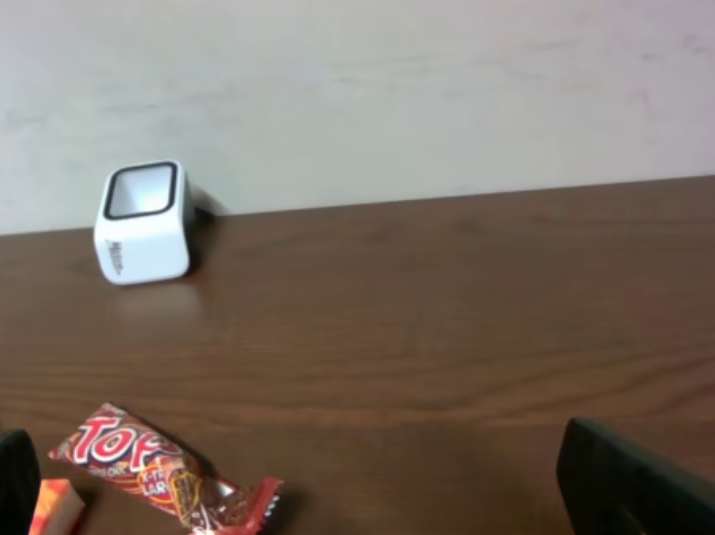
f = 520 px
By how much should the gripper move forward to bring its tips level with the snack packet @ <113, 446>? Approx. 153 mm
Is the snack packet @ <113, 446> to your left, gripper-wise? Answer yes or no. Yes
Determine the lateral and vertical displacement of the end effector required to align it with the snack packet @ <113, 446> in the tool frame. Left 101 mm, then down 133 mm
